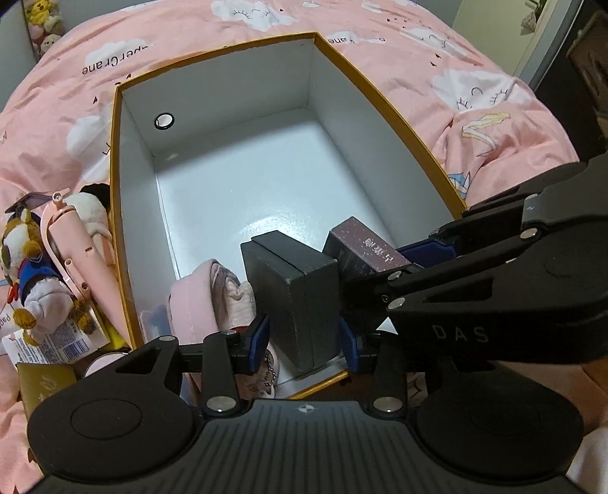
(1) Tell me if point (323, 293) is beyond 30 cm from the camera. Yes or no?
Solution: no
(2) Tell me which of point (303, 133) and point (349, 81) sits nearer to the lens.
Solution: point (349, 81)
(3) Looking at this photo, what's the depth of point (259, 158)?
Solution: approx. 31.1 cm
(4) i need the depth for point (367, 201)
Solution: approx. 30.3 cm
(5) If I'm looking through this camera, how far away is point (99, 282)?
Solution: approx. 19.5 cm
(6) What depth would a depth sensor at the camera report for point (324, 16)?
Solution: approx. 63.1 cm
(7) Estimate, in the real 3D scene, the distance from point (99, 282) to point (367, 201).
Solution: approx. 27.8 cm
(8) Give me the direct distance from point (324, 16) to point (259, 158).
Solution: approx. 69.5 cm
